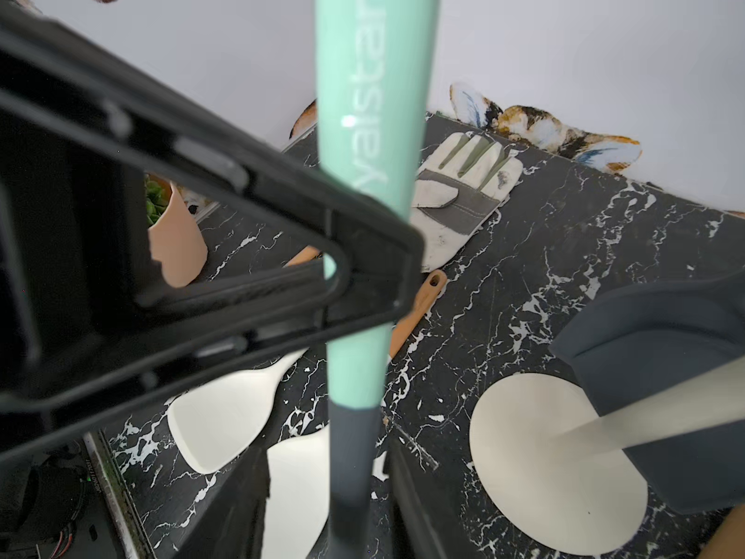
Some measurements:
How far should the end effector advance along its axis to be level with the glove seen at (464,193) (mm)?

401 mm.

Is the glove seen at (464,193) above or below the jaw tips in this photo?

Above.

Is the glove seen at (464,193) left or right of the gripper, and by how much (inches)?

Right by 7.7 in.

